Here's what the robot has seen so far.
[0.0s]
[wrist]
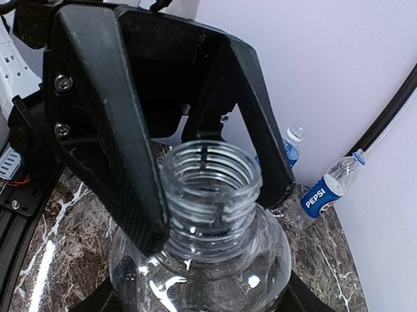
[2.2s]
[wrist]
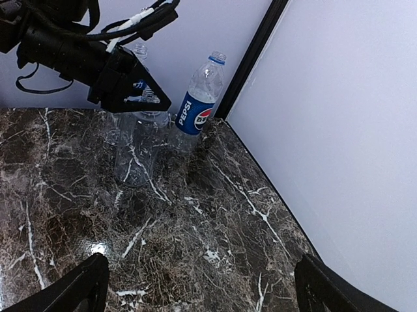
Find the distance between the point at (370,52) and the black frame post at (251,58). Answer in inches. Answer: 13.7
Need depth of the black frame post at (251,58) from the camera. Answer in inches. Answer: 24.0
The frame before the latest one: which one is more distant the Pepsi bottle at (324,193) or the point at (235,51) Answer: Pepsi bottle at (324,193)
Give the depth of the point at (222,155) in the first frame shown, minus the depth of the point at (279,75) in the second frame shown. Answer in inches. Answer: -19.1
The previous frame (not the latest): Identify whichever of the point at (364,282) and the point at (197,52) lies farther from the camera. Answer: point at (364,282)
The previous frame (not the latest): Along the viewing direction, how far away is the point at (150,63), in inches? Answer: 3.5
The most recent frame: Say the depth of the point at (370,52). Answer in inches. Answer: 13.2
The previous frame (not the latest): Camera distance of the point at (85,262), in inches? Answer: 10.2
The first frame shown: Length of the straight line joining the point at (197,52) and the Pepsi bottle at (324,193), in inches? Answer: 15.4
